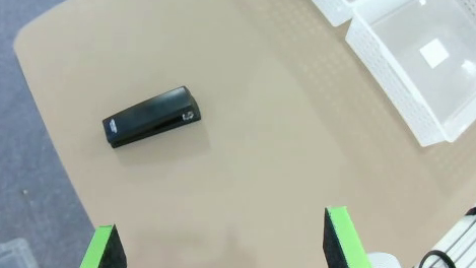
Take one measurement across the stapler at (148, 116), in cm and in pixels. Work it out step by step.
Actual size ≈ 11.5 cm
Endpoints: (105, 131), (195, 101)
Apparent size = sqrt((195 - 105)^2 + (131 - 101)^2) = 95 px
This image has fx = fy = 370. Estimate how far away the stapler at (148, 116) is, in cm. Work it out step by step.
Depth = focal length * actual size / apparent size = 370 * 11.5 / 95 = 44.8 cm
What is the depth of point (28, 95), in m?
1.506
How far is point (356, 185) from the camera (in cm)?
43.6
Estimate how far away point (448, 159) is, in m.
0.437
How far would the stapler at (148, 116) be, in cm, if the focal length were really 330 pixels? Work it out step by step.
Depth = focal length * actual size / apparent size = 330 * 11.5 / 95 = 39.9 cm
